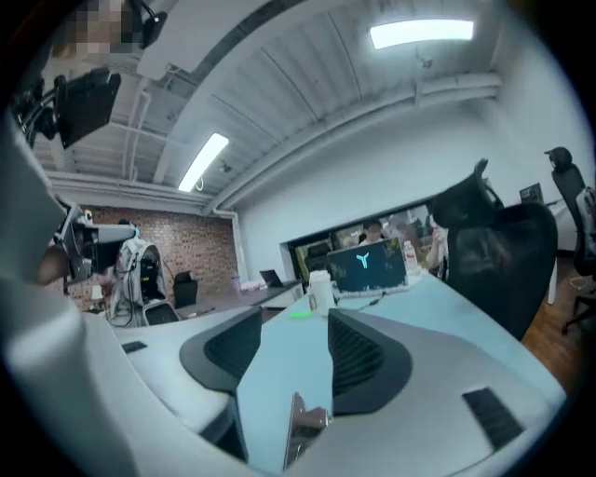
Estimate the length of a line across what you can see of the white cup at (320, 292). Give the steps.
Real size ≈ 9.0 cm
Edge pixels: (309, 295), (332, 291)
Size in pixels = √((332 − 309)² + (295 − 291)²) = 23 px
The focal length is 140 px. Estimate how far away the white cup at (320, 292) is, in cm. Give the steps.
Distance = focal length × real size ÷ size in pixels = 140 × 9.0 ÷ 23 = 54.8 cm
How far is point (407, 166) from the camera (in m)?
1.433
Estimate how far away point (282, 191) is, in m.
2.387
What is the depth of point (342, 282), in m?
0.667
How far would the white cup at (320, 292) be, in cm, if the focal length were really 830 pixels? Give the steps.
Distance = focal length × real size ÷ size in pixels = 830 × 9.0 ÷ 23 = 324.8 cm
